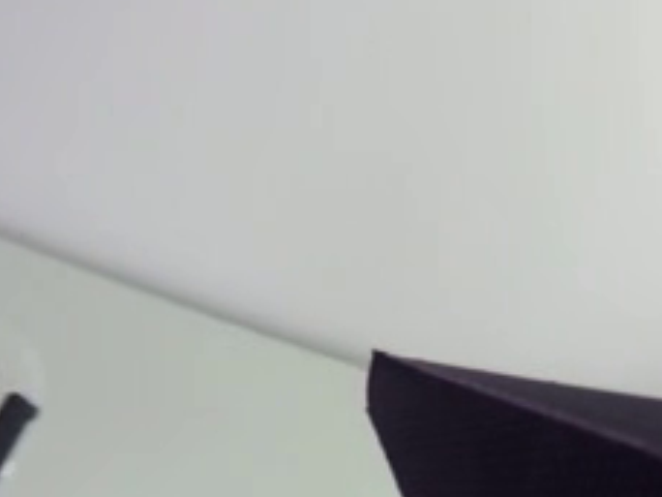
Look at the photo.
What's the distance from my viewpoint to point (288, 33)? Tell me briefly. Point (288, 33) appears at a camera distance of 20.4 inches.
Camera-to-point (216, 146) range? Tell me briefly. Point (216, 146) sits 22.8 inches from the camera.
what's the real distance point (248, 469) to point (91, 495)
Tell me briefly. The distance of point (248, 469) from point (91, 495) is about 5.4 inches.
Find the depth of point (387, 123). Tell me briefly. The camera sees point (387, 123) at a depth of 21.9 inches.
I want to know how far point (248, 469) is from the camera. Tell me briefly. The image puts point (248, 469) at a depth of 21.4 inches.
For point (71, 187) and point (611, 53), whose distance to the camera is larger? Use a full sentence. Measured from the camera, the farther of point (71, 187) and point (611, 53) is point (71, 187).
